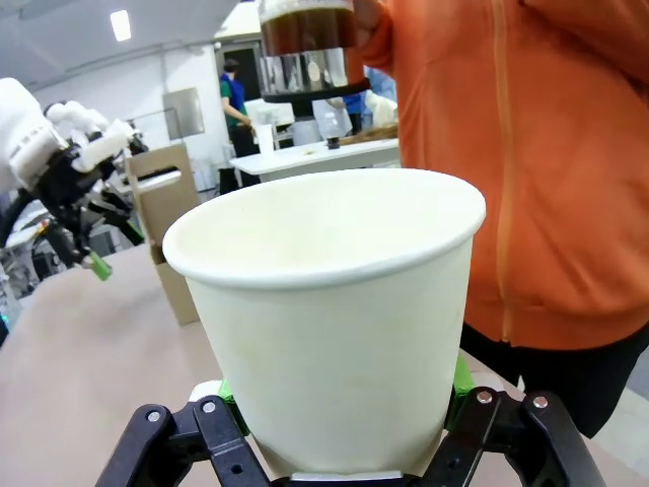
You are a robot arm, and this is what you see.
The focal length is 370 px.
1. Depth estimate for the cup at (335, 303), please. Use centimeters.
about 6.4 cm
2. Estimate the distance from the camera to pixel (400, 459). Use centimeters.
about 9.0 cm
3. Roughly how much farther back than pixel (50, 20) is pixel (240, 36), in centimeters?
about 299.7 cm
4. For pixel (76, 224) and pixel (482, 35), how much farther from the camera is the first, in centimeters?
about 15.5 cm
5. farther from camera: pixel (27, 238) or pixel (358, 274)?
pixel (27, 238)
